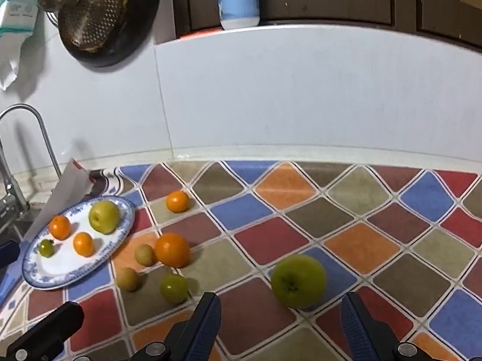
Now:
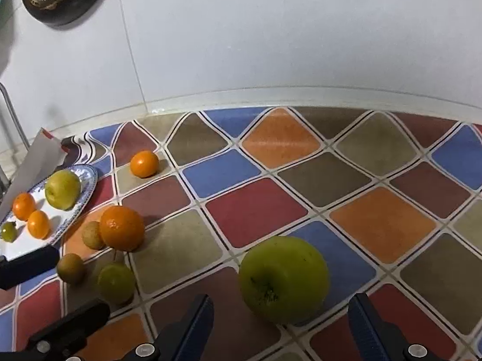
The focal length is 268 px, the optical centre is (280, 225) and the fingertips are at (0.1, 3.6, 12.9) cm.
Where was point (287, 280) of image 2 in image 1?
[303, 279]
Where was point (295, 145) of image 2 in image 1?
[297, 191]
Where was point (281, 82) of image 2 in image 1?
[286, 141]
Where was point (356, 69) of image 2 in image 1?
[344, 131]
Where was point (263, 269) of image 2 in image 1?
[288, 272]
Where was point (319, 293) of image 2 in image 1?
[321, 290]
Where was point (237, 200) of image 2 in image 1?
[257, 232]
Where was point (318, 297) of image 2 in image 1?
[320, 293]
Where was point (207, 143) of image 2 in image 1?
[227, 187]
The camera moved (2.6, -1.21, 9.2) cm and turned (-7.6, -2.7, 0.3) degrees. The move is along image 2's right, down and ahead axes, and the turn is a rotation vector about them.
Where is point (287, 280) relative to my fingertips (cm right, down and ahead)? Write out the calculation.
Same point in image 1: (303, 279)
Lens distortion: small
Corrected for the turn = (303, 279) rotated by (7.6, 2.7, -0.3) degrees = (315, 243)
Parallax in y = 243 − 280 = -37 px
Pixels from centre = 243 − 225 = 18 px
Depth = (focal length × move down − pixels from centre × move ahead) ÷ parallax = (268 × (-1.21) − 18 × 9.2) ÷ (-37) = (-324.28 − 165.6) ÷ (-37) = -489.88 ÷ (-37) = 13.2 cm
Right of the camera = (x − centre x) × depth ÷ focal length = (287 − 280) × 13.2 ÷ 268 = 0.3 cm
Down from the camera = (y − centre y) × depth ÷ focal length = (280 − 225) × 13.2 ÷ 268 = 2.7 cm
From the fingertips = (right, down, depth) − fingertips = (0.3, 2.7, 13.2) − (0.1, 3.6, 12.9) = (0.2, -0.9, 0.3) cm
If I closed now, would that point be between the fingertips? yes
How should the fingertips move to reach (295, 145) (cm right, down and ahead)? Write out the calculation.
Same point in image 1: (297, 191)
Lens distortion: small
Corrected for the turn = (297, 191) rotated by (7.6, 2.7, -0.3) degrees = (310, 154)
Parallax in x = 310 − 295 = 15 px
Pixels from centre = 310 − 280 = 30 px
Depth = (focal length × move right − pixels from centre × move ahead) ÷ parallax = (268 × 2.6 − 30 × 9.2) ÷ 15 = (696.8 − 276) ÷ 15 = 420.8 ÷ 15 = 28.1 cm
Right of the camera ≈ 1.6 cm
Down from the camera ≈ -8.7 cm
From the fingertips = (right, down, depth) − fingertips = (1.6, -8.7, 28.1) − (0.1, 3.6, 12.9) = (1.5, -12.3, 15.2) cm
If I closed now, would that point be between the fingertips? no
